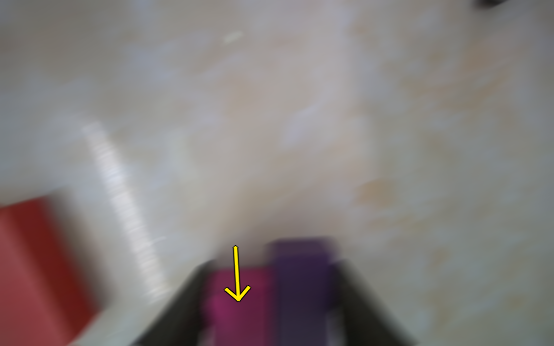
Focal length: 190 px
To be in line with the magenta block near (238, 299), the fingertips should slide 1.4 cm to the left.
